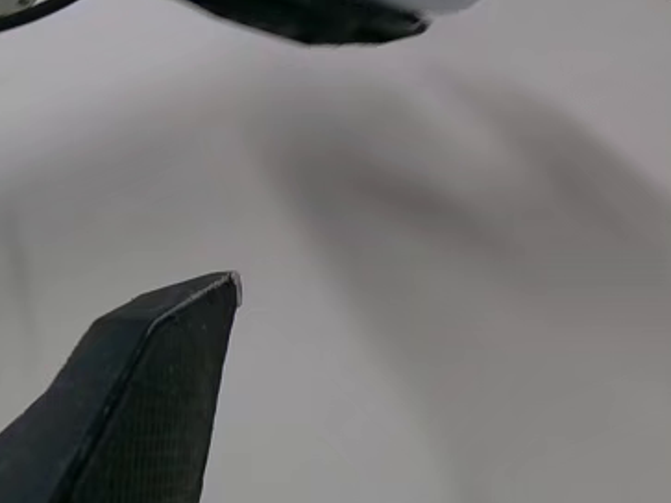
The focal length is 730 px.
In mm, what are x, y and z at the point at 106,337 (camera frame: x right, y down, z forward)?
(-23, 9, 78)

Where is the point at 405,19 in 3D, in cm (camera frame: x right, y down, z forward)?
(1.9, -6.2, 18.8)

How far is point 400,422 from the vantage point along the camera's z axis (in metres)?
0.22

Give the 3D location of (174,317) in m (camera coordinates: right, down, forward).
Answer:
(-0.017, 0.007, 0.082)

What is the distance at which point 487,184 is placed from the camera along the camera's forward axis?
0.28 metres

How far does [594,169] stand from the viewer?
274mm

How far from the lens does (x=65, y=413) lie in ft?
0.22

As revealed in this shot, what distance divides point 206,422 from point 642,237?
199 millimetres

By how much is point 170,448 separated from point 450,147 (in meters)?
0.24

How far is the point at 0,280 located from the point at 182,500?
283 mm

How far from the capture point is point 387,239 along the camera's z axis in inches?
11.01

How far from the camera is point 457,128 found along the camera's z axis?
0.31 meters

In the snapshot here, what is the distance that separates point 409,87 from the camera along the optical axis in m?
0.34

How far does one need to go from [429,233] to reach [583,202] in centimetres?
6.0

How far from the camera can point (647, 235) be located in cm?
24.5

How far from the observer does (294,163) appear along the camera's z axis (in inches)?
12.84

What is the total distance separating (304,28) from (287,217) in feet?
0.35
